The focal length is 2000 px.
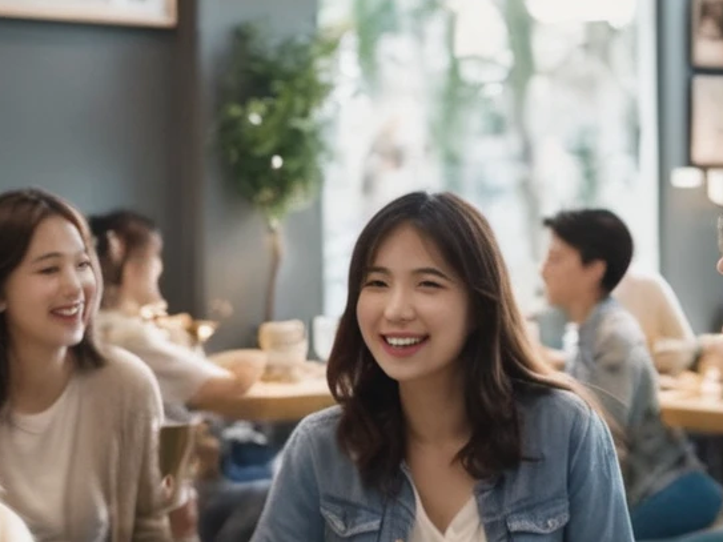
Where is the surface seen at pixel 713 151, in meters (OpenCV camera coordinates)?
(1.65, -0.56, 9.37)

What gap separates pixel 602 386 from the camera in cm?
491

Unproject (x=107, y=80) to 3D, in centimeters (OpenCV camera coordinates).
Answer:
(-91, -68, 716)

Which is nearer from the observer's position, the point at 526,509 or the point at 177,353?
the point at 526,509

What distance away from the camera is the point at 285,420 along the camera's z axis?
617 cm

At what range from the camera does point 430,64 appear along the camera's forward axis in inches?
334

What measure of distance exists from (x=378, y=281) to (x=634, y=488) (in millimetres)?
2196

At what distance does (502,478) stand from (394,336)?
243 millimetres

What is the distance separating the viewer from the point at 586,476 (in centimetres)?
272

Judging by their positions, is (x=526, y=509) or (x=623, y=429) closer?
(x=526, y=509)

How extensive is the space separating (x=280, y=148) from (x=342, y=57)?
3.14 ft

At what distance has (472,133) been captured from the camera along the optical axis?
8.66 meters

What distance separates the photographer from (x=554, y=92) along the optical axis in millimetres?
8945

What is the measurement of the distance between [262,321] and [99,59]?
1.12 meters

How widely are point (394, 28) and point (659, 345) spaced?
2.25m

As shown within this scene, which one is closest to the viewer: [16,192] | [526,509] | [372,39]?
[526,509]

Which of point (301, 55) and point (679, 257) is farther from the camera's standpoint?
point (679, 257)

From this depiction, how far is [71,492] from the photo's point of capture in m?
3.46

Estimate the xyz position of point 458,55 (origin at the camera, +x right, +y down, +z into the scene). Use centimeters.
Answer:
(42, -93, 859)

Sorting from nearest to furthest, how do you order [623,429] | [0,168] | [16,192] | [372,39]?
[16,192], [623,429], [0,168], [372,39]

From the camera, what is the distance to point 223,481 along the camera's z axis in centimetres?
563

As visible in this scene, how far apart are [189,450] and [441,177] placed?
4877 millimetres

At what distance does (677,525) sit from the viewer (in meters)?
4.83
